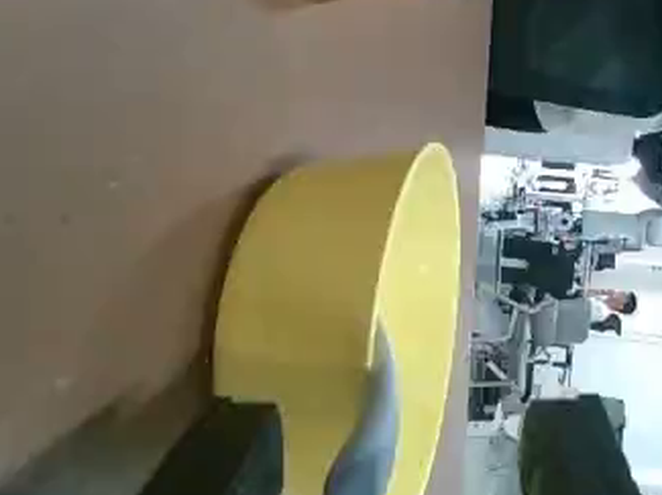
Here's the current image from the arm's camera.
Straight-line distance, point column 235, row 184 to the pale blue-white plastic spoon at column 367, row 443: 90 mm.
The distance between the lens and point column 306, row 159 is 266 mm.
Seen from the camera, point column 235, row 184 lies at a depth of 218 mm.
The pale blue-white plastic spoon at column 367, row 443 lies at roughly 154 mm from the camera.
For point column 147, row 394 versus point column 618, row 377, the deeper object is point column 618, row 377.
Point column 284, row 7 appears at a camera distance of 233 mm.
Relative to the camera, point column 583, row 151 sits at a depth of 2077 mm.
